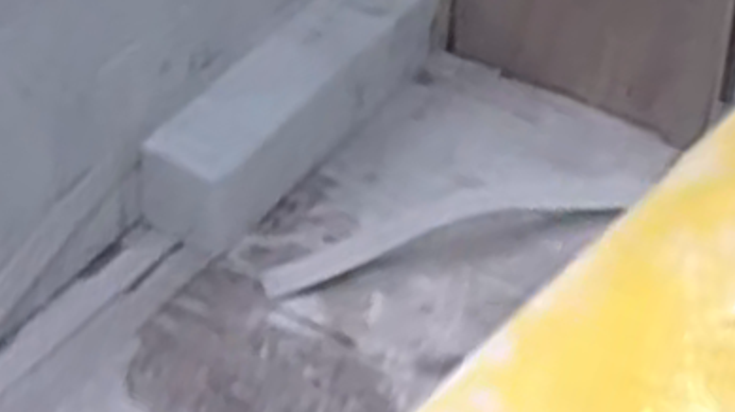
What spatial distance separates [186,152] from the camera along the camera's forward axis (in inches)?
58.13

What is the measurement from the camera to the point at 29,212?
1.351m

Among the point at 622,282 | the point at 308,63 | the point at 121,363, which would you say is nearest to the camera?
the point at 622,282

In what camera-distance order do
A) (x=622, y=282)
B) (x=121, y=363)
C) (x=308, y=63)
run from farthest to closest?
1. (x=308, y=63)
2. (x=121, y=363)
3. (x=622, y=282)

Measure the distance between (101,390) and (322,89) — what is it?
401 millimetres

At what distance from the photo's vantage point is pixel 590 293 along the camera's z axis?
0.658 metres

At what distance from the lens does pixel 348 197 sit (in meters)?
1.515

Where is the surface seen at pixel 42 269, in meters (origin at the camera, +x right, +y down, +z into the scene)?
(-0.321, 0.062, 1.391)

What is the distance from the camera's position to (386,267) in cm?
143.6

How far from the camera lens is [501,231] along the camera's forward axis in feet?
4.698

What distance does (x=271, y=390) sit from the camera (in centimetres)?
133.5

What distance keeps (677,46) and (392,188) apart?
33.0 cm

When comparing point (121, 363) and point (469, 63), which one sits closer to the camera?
point (121, 363)

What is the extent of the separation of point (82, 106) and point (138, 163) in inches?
4.46

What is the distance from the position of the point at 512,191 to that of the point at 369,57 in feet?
0.743

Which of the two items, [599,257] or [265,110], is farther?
[265,110]

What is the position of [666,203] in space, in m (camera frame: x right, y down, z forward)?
(0.146, -0.001, 0.701)

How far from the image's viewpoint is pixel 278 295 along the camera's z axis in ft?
4.675

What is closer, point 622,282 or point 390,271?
point 622,282

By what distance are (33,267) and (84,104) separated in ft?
0.547

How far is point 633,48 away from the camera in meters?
1.524

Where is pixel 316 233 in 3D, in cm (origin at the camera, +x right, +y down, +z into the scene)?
(-5.3, 2.9, 148.5)

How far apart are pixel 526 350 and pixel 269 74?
91.4cm
